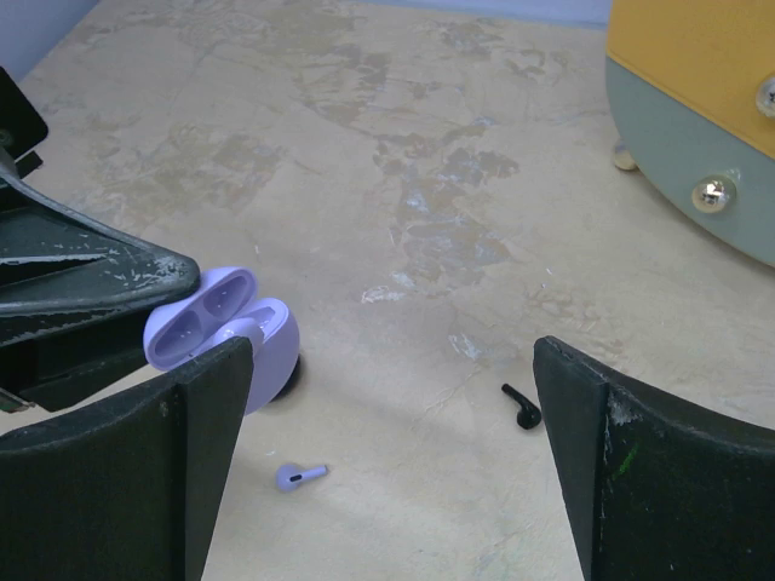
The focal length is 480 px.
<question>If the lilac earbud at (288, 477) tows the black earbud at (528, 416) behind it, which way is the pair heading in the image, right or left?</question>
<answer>Left</answer>
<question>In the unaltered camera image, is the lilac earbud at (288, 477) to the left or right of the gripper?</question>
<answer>Left</answer>
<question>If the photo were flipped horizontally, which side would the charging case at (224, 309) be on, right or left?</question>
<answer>Right</answer>
